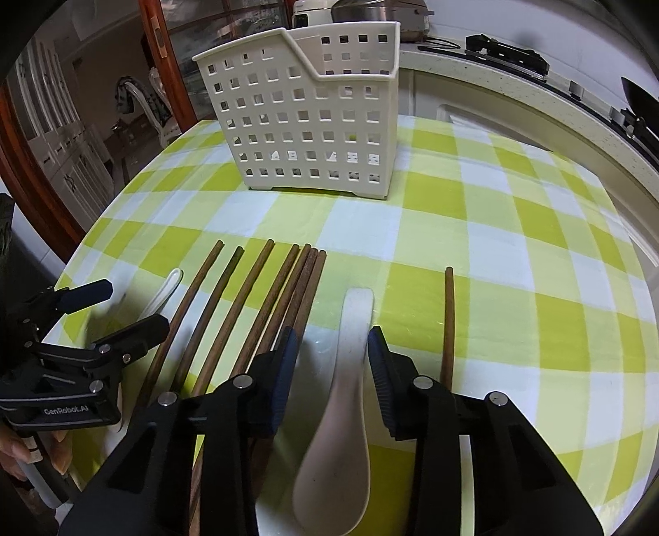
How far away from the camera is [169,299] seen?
0.569 ft

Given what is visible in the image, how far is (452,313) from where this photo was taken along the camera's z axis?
14.3cm

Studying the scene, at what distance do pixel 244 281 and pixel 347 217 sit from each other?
3.70 inches

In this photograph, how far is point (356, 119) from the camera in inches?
5.93

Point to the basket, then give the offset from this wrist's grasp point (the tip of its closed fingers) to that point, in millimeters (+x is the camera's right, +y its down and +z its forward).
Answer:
(312, 123), offset (-14, -144, 32)

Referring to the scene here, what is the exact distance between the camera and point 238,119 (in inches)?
6.67

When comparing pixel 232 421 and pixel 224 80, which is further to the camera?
pixel 224 80

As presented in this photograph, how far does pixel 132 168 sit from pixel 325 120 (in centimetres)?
372.9

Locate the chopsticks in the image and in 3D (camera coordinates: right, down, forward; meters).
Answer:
(288, 288), at (-0.028, 0.010, 0.165)

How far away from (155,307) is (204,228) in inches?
3.44

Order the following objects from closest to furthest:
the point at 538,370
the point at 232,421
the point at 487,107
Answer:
1. the point at 232,421
2. the point at 538,370
3. the point at 487,107

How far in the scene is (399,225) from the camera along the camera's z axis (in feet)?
0.620

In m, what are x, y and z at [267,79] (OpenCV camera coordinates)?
(-0.045, -0.135, 0.136)

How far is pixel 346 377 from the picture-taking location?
11.6 centimetres

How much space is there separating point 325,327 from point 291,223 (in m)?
0.096

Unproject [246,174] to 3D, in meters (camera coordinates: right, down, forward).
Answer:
(-0.081, -0.094, 0.223)

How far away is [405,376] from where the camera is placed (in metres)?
0.083

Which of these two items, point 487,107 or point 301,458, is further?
point 487,107

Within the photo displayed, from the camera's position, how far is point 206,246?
20.2cm
